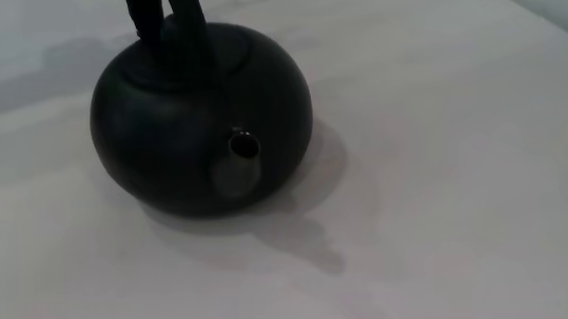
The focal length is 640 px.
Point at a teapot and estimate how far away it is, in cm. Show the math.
Position in the image: (201, 117)
Edges: (101, 75), (312, 120)
Size in the image = sqrt((312 - 101)**2 + (120 - 75)**2) = 216 px
True size ~ 12.6 cm
Distance from the camera = focal length * true size / size in the image = 640 * 12.6 / 216 = 37.3 cm
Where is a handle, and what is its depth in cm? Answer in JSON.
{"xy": [185, 17], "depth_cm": 31.8}
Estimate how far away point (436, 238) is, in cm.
37.0
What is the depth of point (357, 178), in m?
0.415
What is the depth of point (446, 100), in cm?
47.0
